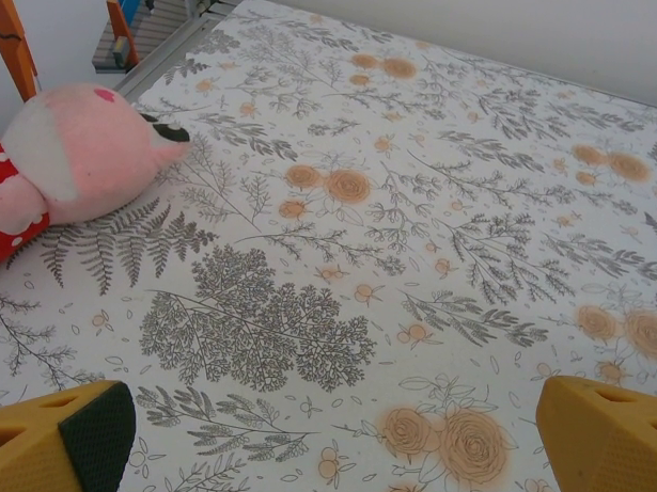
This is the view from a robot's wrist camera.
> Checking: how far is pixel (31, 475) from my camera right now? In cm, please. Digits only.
6.5
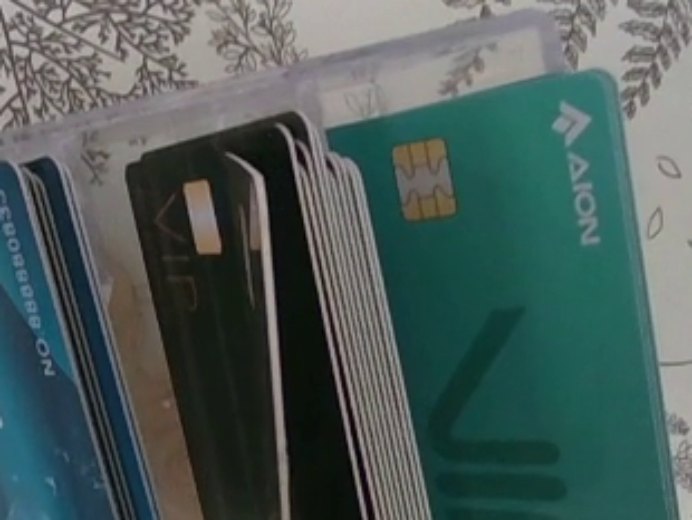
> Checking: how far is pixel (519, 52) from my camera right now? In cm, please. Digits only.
18.7
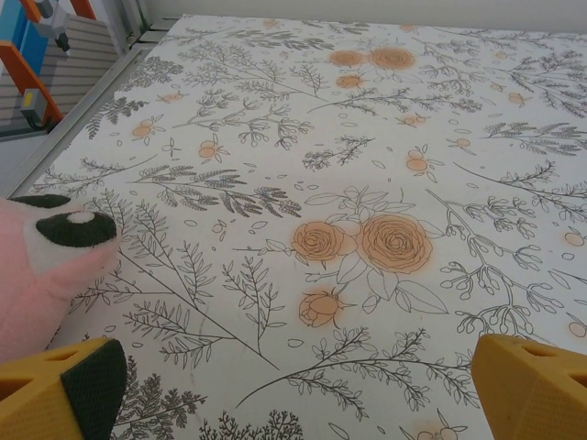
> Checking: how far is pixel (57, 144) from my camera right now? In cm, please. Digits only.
27.0
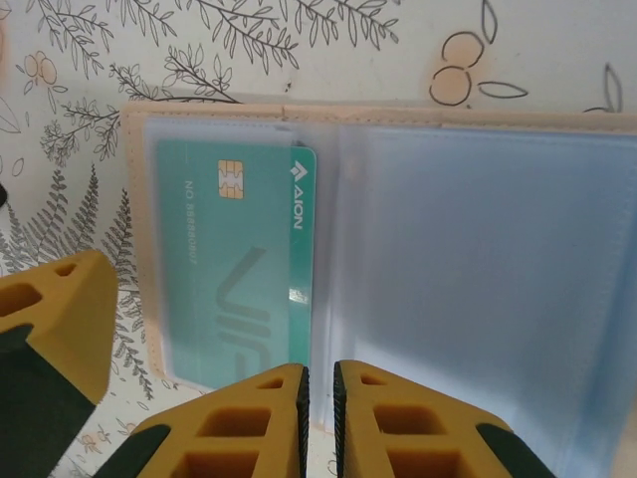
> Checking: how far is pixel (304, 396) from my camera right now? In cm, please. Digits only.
7.8
